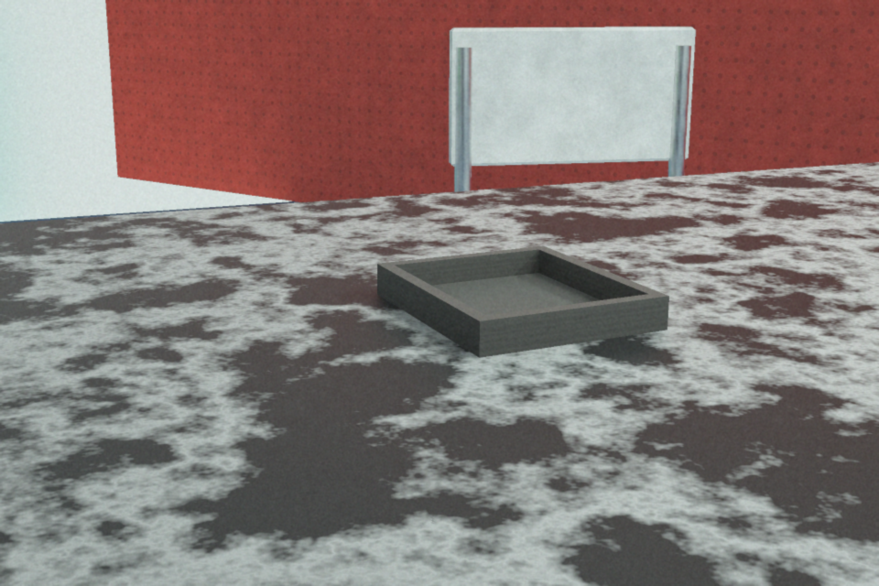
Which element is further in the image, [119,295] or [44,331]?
[119,295]

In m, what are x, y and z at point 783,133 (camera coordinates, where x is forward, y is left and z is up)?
(3.778, -1.111, 0.516)

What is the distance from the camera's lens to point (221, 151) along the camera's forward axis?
204.57 inches

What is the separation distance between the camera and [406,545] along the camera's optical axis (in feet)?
0.97

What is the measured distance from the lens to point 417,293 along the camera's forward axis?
0.49 metres

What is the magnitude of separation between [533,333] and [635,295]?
2.35 inches

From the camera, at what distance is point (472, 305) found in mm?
503

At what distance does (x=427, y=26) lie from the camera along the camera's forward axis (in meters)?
4.45

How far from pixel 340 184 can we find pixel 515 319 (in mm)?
4455

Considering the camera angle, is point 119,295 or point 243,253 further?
point 243,253

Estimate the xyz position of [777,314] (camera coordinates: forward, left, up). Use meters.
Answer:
(0.502, -0.145, -0.009)

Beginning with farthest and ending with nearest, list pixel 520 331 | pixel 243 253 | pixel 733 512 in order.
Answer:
pixel 243 253
pixel 520 331
pixel 733 512

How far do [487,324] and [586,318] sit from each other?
4.4 cm

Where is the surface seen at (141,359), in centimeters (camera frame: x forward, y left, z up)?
(44.1, 11.2, -2.5)

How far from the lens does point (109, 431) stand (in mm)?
370

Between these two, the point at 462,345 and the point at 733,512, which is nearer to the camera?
the point at 733,512

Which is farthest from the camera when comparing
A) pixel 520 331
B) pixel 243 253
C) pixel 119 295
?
pixel 243 253

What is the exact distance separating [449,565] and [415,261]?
0.26 m

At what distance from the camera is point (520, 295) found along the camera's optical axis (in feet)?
1.70

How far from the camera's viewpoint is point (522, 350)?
1.479 feet

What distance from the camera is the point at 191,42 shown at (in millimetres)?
5153

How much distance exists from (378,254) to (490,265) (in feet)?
0.28

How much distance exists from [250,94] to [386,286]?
4.65m
